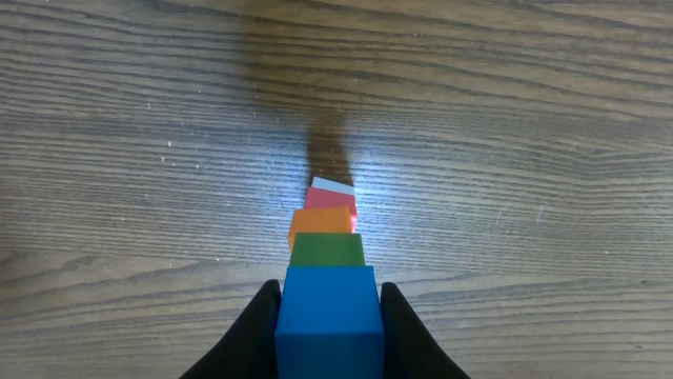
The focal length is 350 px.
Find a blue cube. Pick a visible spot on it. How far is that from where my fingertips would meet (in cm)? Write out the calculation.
Where the fingertips would meet: at (335, 299), depth ≈ 9.9 cm
Blue cube: at (330, 325), depth ≈ 7.8 cm
Ahead = object depth - fingertip depth = 7.8 - 9.9 = -2.1 cm
Right of the fingertips ≈ -0.1 cm
Down from the fingertips ≈ 0.0 cm
Total distance = sqrt(ahead^2 + right^2 + down^2) = sqrt((-2.1)^2 + (-0.1)^2 + 0.0^2) = 2.1 cm
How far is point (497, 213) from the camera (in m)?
0.220
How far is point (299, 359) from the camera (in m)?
0.064
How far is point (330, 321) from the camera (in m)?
0.080
